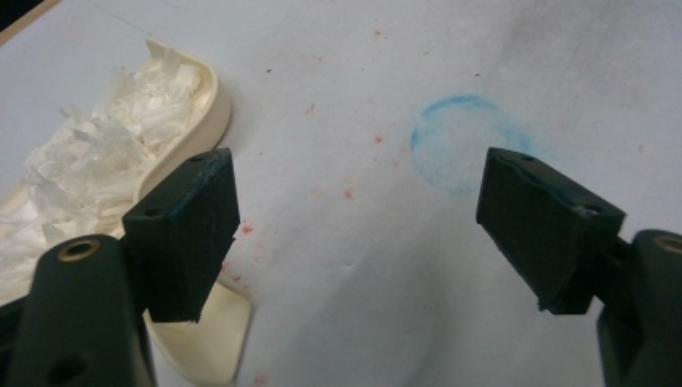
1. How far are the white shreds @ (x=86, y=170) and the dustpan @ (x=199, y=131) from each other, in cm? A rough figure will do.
It comes to 5 centimeters.
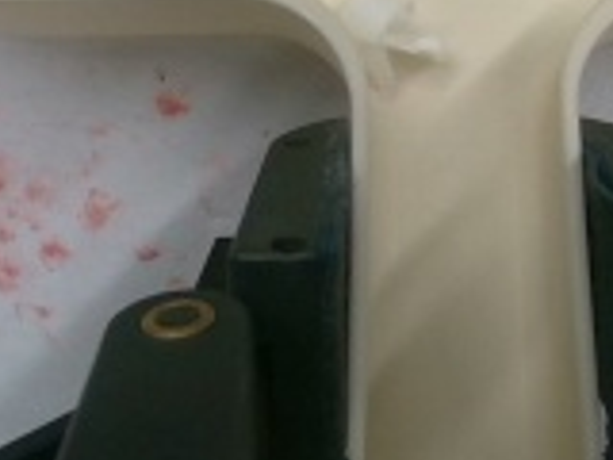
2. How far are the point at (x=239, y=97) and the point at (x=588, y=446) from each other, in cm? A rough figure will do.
It comes to 7 centimeters.
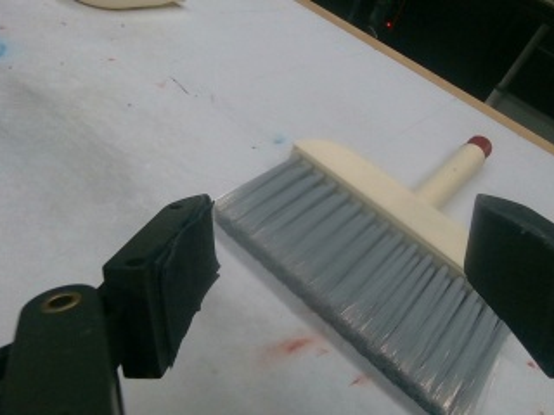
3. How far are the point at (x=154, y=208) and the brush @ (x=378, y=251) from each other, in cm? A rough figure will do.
It comes to 12 centimeters.
